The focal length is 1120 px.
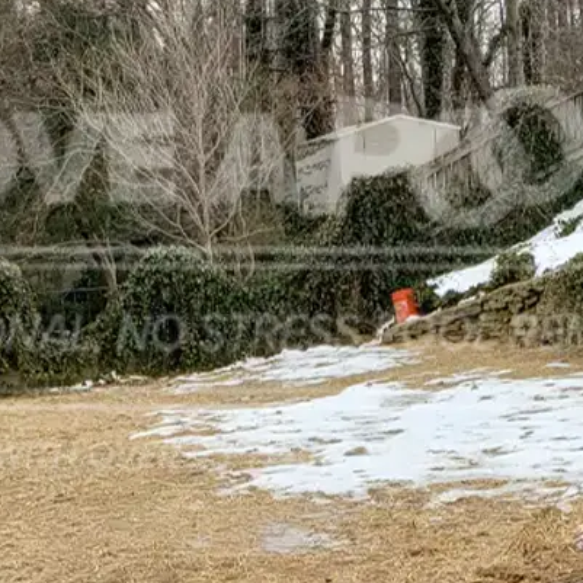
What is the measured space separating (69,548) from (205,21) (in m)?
11.1

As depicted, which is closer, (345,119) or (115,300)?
(115,300)

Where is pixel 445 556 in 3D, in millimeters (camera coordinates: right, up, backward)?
(527, -903, -3851)

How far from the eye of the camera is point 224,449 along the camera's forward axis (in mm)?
6444

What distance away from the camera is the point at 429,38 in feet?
65.9

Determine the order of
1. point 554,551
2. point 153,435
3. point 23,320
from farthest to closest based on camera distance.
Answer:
1. point 23,320
2. point 153,435
3. point 554,551

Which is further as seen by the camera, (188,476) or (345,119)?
(345,119)

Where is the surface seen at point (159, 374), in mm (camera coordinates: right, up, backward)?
(-1469, -918, -12534)

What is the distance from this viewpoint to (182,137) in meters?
14.2

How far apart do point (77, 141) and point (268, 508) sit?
12.6 meters

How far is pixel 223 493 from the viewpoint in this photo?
527cm

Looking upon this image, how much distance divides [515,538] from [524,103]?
1053 cm

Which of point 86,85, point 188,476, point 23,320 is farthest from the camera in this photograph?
point 86,85

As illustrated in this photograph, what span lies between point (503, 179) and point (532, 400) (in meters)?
6.99

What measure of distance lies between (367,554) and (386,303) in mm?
9642

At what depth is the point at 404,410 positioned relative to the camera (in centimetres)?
730

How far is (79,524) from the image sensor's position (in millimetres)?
4836

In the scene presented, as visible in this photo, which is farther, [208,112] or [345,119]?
[345,119]

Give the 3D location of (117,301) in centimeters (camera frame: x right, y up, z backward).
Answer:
(-200, -11, -1292)

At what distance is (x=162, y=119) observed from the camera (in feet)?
47.0

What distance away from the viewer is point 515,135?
13730mm

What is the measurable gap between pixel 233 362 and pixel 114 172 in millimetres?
3705

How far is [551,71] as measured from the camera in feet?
60.0
